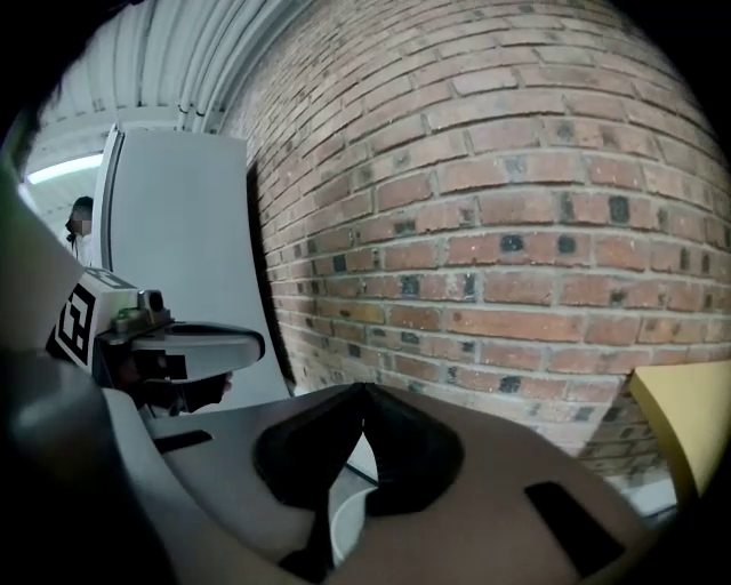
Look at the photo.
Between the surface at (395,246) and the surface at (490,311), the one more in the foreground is the surface at (490,311).
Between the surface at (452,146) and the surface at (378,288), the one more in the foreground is the surface at (452,146).
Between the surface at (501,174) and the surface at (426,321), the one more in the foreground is the surface at (501,174).
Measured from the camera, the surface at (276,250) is 59.0 cm away.
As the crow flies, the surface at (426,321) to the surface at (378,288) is 12.0 cm.
